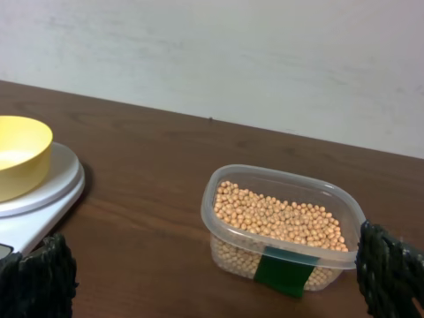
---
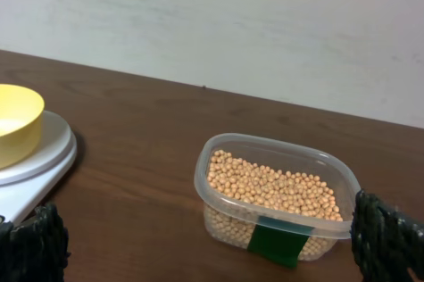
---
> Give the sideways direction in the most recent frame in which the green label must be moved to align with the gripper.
left
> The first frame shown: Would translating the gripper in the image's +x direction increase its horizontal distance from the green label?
No.
